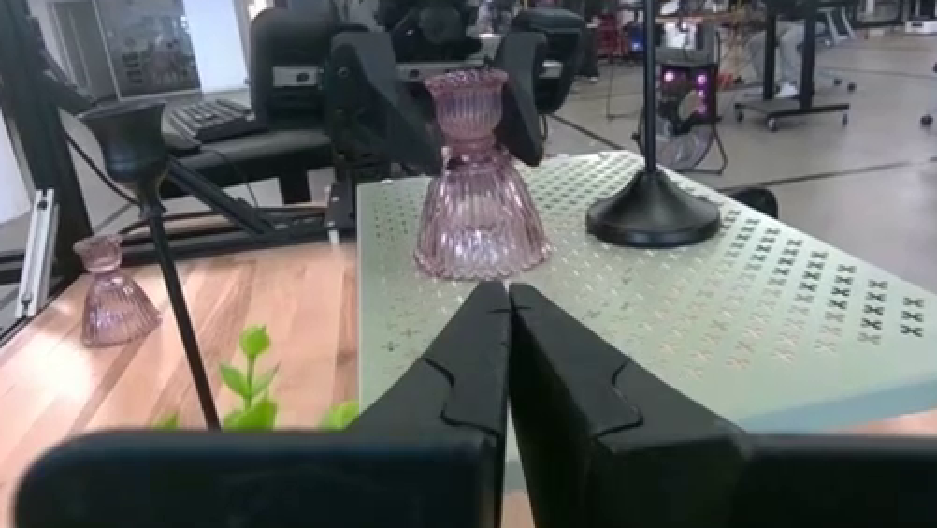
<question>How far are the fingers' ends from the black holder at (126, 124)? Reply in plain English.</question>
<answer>About 7.4 in straight-line.</answer>
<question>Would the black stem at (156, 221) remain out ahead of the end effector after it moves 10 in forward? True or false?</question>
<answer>False</answer>
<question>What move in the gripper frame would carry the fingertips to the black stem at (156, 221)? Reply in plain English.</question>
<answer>It's 5.2 in left, 1.5 in down and 5.3 in forward.</answer>
